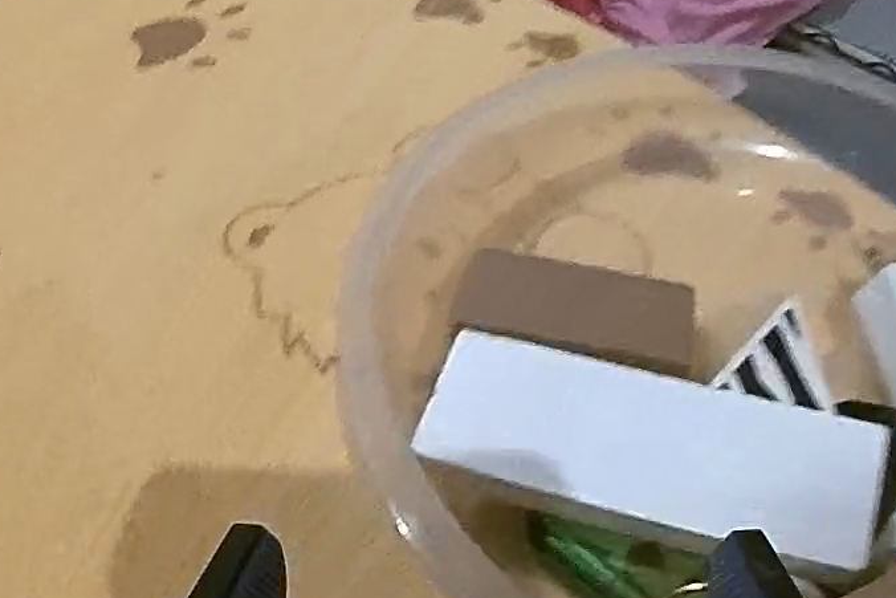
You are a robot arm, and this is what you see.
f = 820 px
Determine the physical width of the white box at <597, 443>. Give it in millimeters.
About 30 mm

From where this photo was taken, how far away is the white box at <597, 443> (millimeters)?
About 153 mm

